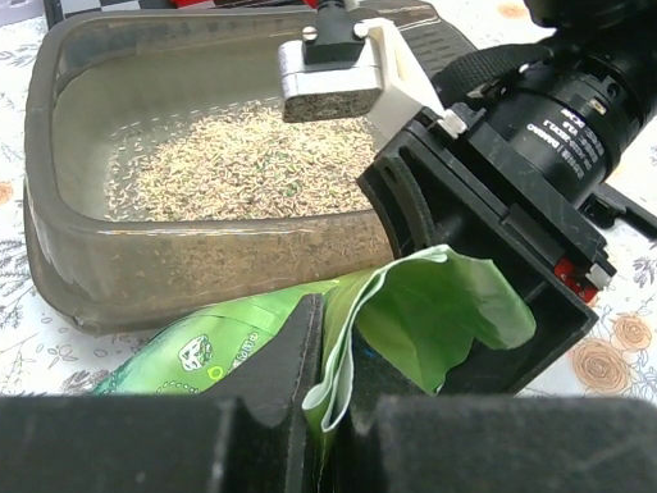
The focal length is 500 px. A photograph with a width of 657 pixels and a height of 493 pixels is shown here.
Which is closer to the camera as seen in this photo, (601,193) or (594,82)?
(594,82)

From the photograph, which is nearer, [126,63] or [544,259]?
[544,259]

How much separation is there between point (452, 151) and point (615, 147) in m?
0.071

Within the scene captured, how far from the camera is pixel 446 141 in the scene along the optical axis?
0.177 metres

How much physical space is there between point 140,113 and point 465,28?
0.366m

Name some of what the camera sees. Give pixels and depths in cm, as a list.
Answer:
- crinkly green bag [436,309]: 15.8 cm
- litter box [58,213]: 25.8 cm

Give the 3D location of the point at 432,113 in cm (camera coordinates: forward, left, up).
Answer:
(18.8, -3.9, 5.0)

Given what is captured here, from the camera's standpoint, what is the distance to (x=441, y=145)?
18.0 centimetres

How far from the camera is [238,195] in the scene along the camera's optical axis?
399 millimetres

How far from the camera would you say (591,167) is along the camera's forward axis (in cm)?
19.6

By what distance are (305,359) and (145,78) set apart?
0.400 m

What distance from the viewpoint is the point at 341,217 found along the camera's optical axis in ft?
0.945

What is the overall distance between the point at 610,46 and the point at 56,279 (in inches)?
11.54

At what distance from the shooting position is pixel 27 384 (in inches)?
12.73

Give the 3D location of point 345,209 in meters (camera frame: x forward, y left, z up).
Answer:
(0.395, -0.013, 0.029)

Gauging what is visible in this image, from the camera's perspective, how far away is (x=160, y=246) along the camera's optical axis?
0.261m

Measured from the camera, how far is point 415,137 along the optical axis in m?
0.179

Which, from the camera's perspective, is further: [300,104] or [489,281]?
[300,104]
